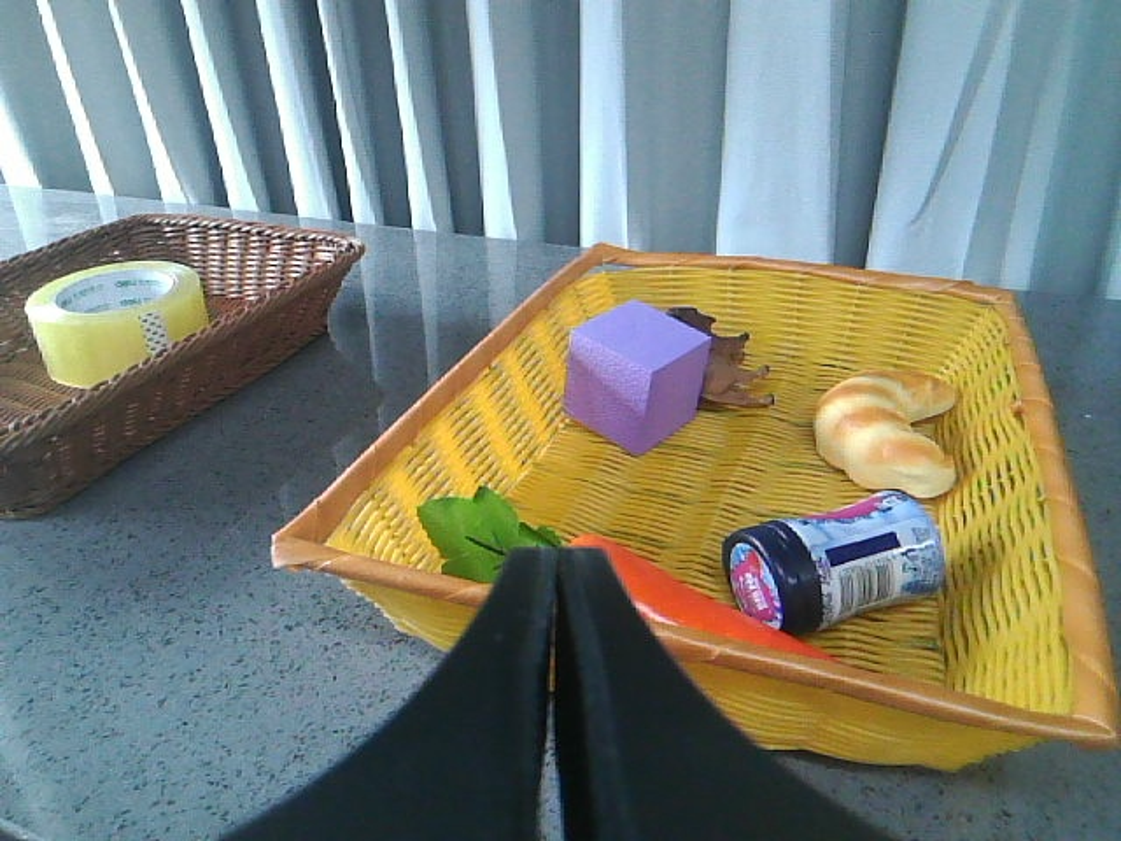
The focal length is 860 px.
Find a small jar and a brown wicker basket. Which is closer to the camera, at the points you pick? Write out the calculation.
Small jar: at (803, 573), depth ≈ 34.9 cm
Brown wicker basket: at (41, 447), depth ≈ 44.3 cm
Depths: 34.9 < 44.3
Answer: small jar
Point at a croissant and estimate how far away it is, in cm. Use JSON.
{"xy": [866, 416], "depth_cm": 46.3}
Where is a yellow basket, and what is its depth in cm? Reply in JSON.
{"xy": [964, 675], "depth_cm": 33.8}
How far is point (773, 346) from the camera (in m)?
0.597
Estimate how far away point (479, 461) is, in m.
0.447
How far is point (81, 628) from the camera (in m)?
0.399
